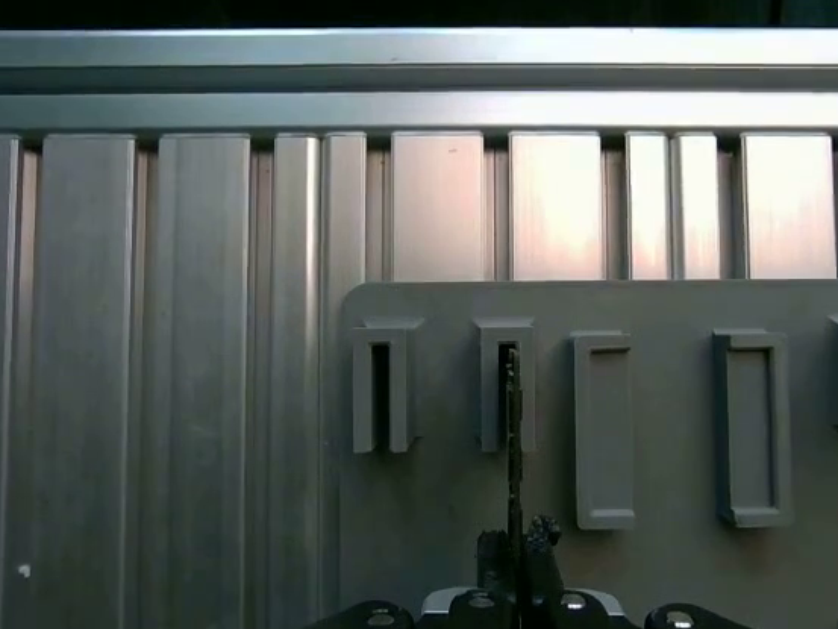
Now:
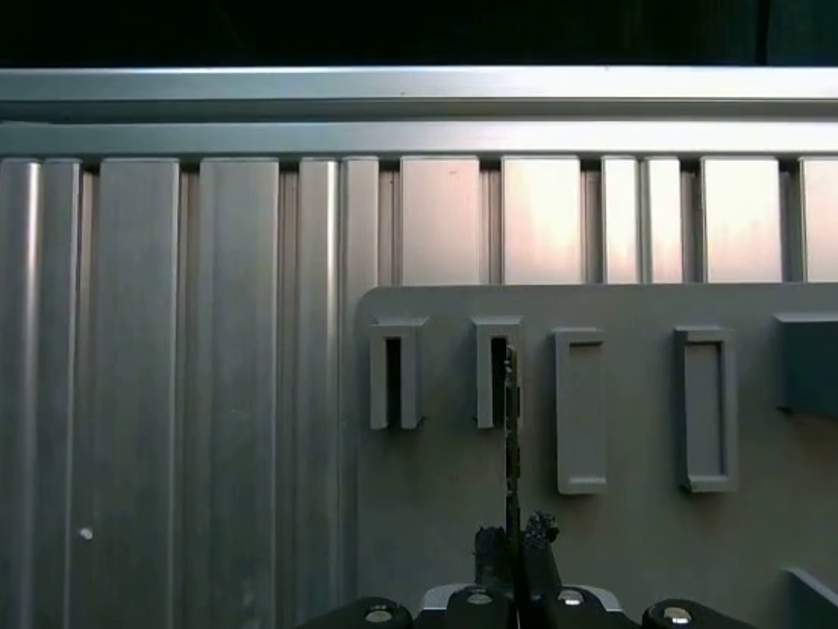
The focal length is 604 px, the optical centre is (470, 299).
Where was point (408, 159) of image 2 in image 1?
[400, 135]
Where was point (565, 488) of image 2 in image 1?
[586, 523]
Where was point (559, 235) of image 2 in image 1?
[577, 224]
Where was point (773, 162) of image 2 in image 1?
[825, 140]
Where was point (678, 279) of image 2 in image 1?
[715, 275]
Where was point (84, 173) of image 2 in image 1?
[25, 151]
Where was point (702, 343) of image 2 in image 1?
[747, 350]
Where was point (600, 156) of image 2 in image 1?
[624, 132]
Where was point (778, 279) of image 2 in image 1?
[832, 275]
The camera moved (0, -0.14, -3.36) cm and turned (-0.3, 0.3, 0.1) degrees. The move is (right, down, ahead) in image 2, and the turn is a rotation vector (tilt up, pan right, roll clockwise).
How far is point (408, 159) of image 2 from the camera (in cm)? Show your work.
Match in image 1: (400, 135)
Lens distortion: small
With the camera's turn undone = (400, 135) rotated by (0.3, -0.3, -0.1) degrees = (396, 132)
Parallax in y = 132 - 159 = -27 px
Pixels from centre = 132 - 299 = -167 px
Depth = (focal length * move down - pixels from centre * move ahead) / parallax = (604 * (-0.14) - (-167) * (-3.36)) / (-27) = (-84.56 - 561.12) / (-27) = -645.68 / (-27) = 23.9 cm
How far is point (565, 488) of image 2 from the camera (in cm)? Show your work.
Match in image 1: (586, 523)
Lens distortion: small
With the camera's turn undone = (586, 523) rotated by (0.3, -0.3, -0.1) degrees = (583, 519)
Parallax in y = 519 - 488 = 31 px
Pixels from centre = 519 - 299 = 220 px
Depth = (focal length * move down - pixels from centre * move ahead) / parallax = (604 * (-0.14) - 220 * (-3.36)) / 31 = (-84.56 - (-739.2)) / 31 = 654.64 / 31 = 21.1 cm
